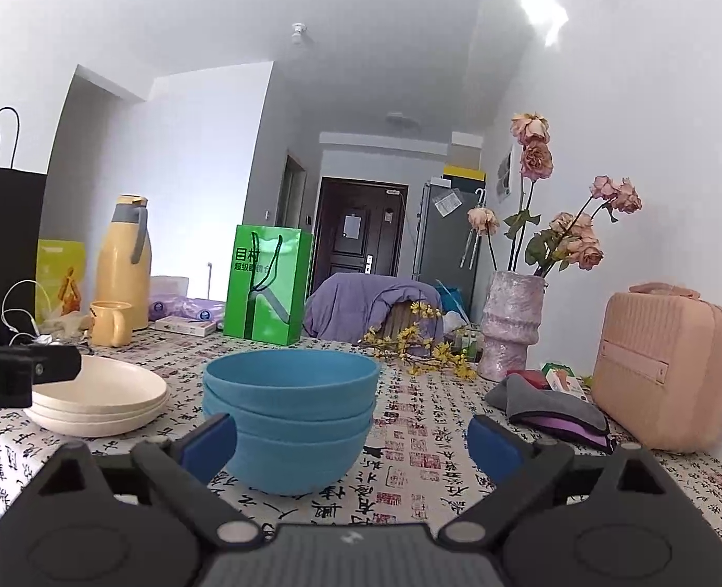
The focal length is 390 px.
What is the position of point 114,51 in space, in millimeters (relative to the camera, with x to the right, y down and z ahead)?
(-2126, -2200, 2389)

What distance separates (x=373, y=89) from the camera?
3319mm

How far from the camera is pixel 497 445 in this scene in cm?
10.7

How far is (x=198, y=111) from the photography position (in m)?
2.995

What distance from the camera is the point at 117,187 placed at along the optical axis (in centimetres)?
310.8

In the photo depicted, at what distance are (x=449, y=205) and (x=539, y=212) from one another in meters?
1.587

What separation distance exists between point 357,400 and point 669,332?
0.464m

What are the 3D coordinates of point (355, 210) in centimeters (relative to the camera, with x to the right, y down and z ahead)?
(-7.4, -111.5, 511.4)

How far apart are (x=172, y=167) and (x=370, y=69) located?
191.3 cm

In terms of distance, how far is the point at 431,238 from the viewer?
3301mm

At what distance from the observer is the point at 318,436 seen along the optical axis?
0.817 feet

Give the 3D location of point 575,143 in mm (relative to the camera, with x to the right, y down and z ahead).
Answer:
(821, -592, 1245)

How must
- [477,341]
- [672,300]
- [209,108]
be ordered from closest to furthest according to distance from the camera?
1. [672,300]
2. [477,341]
3. [209,108]

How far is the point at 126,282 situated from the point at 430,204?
113.12 inches

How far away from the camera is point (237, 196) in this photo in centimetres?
298.2

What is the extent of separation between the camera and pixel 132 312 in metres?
0.667

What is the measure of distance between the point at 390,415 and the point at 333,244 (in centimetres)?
475.1

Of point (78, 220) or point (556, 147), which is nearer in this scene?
point (556, 147)

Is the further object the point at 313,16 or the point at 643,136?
the point at 313,16

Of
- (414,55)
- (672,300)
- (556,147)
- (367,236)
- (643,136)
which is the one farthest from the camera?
(367,236)

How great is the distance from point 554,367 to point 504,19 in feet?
7.279

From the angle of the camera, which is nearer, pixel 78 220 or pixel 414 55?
pixel 414 55

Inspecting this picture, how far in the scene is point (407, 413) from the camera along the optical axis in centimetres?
52.4
